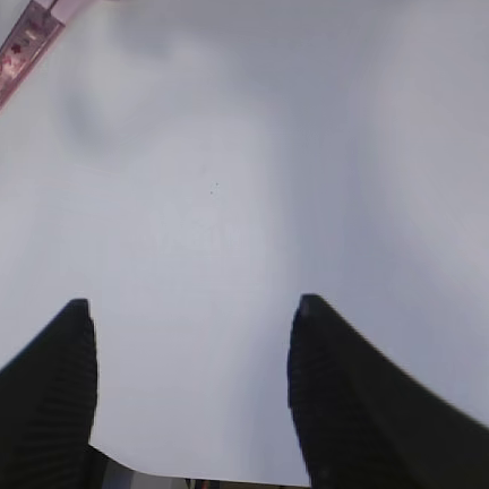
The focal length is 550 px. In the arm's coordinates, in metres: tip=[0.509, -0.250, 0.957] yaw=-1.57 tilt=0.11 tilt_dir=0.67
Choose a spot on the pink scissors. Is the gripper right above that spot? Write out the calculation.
Pink scissors: at (51, 24)
Where the gripper would land: (205, 137)
Gap right in the image ≈ -0.071 m
Gap up in the image ≈ 0.053 m
Image right, in the arm's axes = (cos(yaw), sin(yaw)) = (cos(-1.57), sin(-1.57)) = (0.001, -1.000)
Image up, in the arm's axes = (-sin(yaw), cos(yaw)) = (1.000, 0.001)
Move = gap right · image right + gap up · image up = -0.071 · (0.001, -1.000) + 0.053 · (1.000, 0.001) = (0.053, 0.071) m
Goal = tip + move = (0.509, -0.250) + (0.053, 0.071) = (0.562, -0.179) m
Distance to move = √(0.053² + 0.071²) = 0.089 m
Lined up (within 0.02 m)? 0.089 ≥ 0.02, so no
